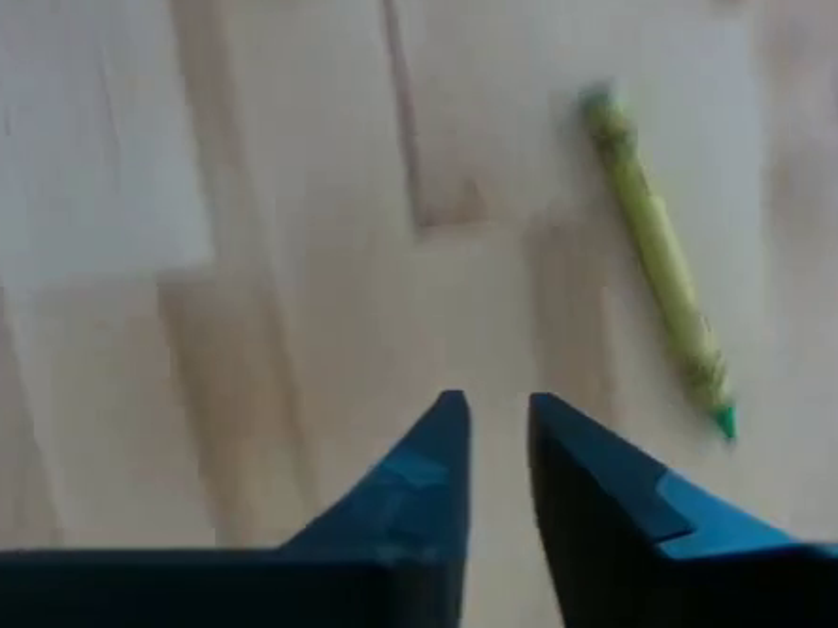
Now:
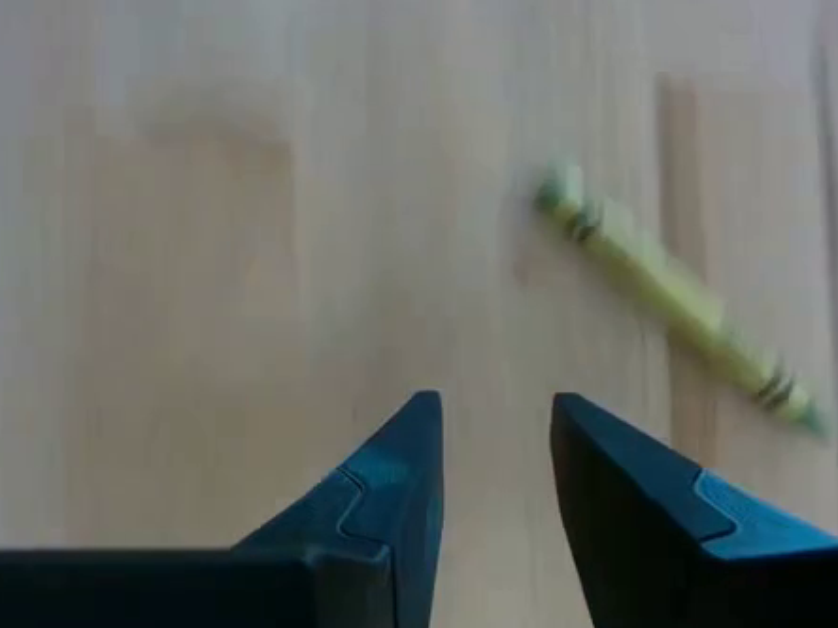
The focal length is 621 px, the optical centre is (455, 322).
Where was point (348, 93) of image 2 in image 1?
out of view
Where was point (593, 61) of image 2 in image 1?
out of view
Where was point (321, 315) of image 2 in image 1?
out of view
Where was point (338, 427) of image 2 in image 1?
out of view
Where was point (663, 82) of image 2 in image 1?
out of view
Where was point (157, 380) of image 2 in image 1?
out of view
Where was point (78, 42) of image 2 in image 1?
out of view
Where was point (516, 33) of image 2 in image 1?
out of view
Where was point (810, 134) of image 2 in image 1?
out of view
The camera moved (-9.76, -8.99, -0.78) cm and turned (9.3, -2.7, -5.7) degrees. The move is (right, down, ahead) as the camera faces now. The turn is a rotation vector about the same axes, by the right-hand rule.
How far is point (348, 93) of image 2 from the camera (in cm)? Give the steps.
In image 1: out of view, so can't triangulate
Depth: about 14.2 cm
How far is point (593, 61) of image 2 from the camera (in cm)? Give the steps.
In image 1: out of view, so can't triangulate
Depth: about 14.9 cm
